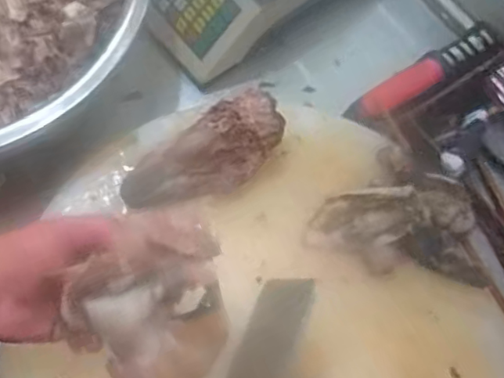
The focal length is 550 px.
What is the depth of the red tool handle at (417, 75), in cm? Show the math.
Opposite edges: (356, 120), (496, 32)
Real span ≈ 18.3 cm
Span in the image = √((496 - 356)² + (120 - 32)²) = 165 px
Distance from the camera = focal length · real span / span in the image = 550 · 18.3 / 165 = 61.0 cm
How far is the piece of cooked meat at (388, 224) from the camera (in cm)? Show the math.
Opposite edges: (321, 204), (490, 285)
Real span ≈ 17.2 cm
Span in the image = √((490 - 321)² + (285 - 204)²) = 187 px
Distance from the camera = focal length · real span / span in the image = 550 · 17.2 / 187 = 50.6 cm
